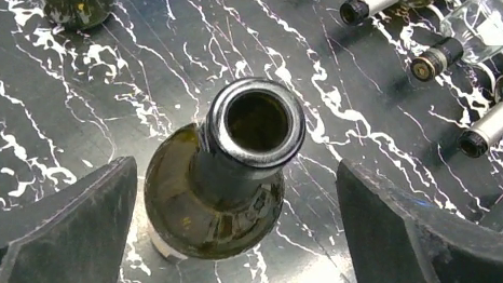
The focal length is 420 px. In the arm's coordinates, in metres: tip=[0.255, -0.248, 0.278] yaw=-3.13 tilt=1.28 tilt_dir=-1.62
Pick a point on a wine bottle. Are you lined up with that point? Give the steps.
Wine bottle: at (488, 23)
Spot straight below the gripper: (236, 169)
Gap right in the picture ≈ 0.309 m
Gap up in the picture ≈ 0.228 m
Picture right, in the arm's axes = (cos(yaw), sin(yaw)) = (cos(-3.13), sin(-3.13)) = (-1.000, -0.012)
Picture up, in the arm's axes = (-sin(yaw), cos(yaw)) = (0.012, -1.000)
Move = gap right * picture right + gap up * picture up = 0.309 * (-1.000, -0.012) + 0.228 * (0.012, -1.000) = (-0.306, -0.232) m
New position = tip + move = (0.255, -0.248) + (-0.306, -0.232) = (-0.051, -0.480) m
Distance to move = sqrt((-0.306)^2 + (-0.232)^2) = 0.384 m
Lined up (within 0.02 m)? 0.384 >= 0.02, so no
